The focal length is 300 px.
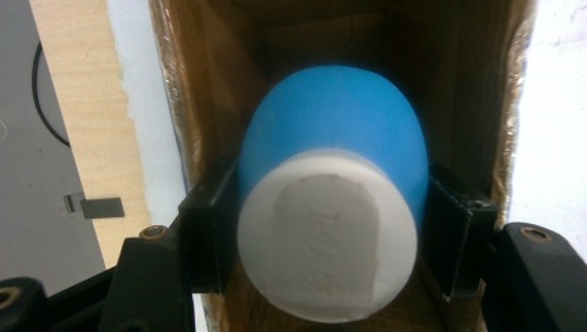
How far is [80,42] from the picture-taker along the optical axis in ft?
0.860

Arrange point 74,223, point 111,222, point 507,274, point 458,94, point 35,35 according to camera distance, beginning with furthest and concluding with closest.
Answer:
point 74,223, point 35,35, point 111,222, point 458,94, point 507,274

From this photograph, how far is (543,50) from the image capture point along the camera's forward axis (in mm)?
221

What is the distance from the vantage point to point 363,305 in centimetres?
7.1

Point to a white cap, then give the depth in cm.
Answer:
[331,208], 6.7 cm

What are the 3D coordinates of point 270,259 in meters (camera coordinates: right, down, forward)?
(-0.005, 0.022, 0.071)

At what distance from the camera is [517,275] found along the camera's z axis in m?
0.060

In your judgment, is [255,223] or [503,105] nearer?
[255,223]

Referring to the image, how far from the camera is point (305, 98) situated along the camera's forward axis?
8.2 centimetres

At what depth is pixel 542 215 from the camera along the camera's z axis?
250 millimetres

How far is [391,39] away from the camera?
218 mm

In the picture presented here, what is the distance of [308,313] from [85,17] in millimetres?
307

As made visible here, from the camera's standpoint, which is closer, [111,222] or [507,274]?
[507,274]

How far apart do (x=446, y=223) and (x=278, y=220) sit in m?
0.044

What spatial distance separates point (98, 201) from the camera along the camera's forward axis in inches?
11.87

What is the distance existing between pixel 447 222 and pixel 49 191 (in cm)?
127.7

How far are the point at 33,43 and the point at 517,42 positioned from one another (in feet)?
3.952

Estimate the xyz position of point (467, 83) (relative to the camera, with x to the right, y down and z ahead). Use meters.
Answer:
(0.065, -0.031, 0.112)
